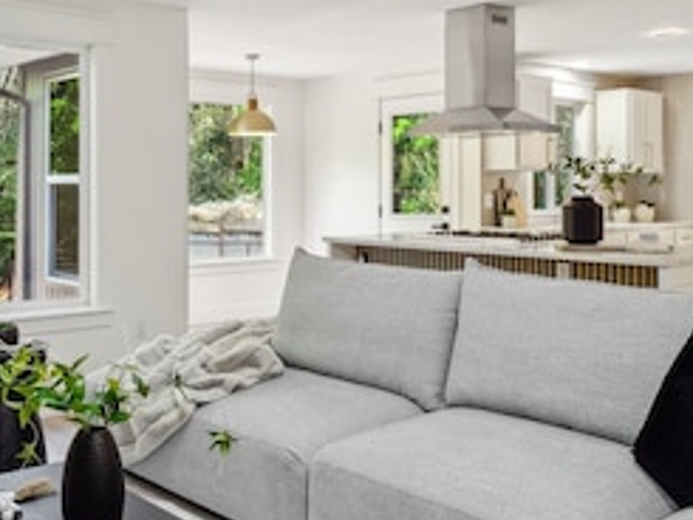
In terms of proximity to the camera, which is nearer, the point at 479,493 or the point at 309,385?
the point at 479,493

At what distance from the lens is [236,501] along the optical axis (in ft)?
9.79

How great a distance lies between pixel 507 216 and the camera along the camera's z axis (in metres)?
7.92

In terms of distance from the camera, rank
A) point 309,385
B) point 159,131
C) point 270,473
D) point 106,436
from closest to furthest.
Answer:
1. point 106,436
2. point 270,473
3. point 309,385
4. point 159,131

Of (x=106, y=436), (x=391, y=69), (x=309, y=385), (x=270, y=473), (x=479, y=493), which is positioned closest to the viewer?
(x=106, y=436)

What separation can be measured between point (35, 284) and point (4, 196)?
555 mm

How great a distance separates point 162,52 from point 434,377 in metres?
3.04

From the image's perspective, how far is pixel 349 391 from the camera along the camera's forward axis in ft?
10.7

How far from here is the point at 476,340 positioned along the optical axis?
308cm

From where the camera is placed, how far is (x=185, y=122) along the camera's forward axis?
540cm

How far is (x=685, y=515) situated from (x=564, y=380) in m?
0.67

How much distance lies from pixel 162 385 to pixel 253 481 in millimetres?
646

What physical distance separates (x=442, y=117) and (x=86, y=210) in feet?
7.56

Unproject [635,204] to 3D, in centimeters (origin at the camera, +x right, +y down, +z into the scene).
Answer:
(281, -57, 906)

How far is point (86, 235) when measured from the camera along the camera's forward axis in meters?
5.05

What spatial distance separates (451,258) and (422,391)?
2.25 meters

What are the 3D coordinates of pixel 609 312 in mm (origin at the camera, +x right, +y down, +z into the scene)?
(789, 153, 2805)

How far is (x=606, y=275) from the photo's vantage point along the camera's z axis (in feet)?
15.7

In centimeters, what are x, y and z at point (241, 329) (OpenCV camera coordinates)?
(-46, 29, 378)

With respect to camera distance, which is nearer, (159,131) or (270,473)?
(270,473)

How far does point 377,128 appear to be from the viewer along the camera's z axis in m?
8.33

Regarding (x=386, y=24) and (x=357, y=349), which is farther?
(x=386, y=24)

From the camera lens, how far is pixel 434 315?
10.7 ft
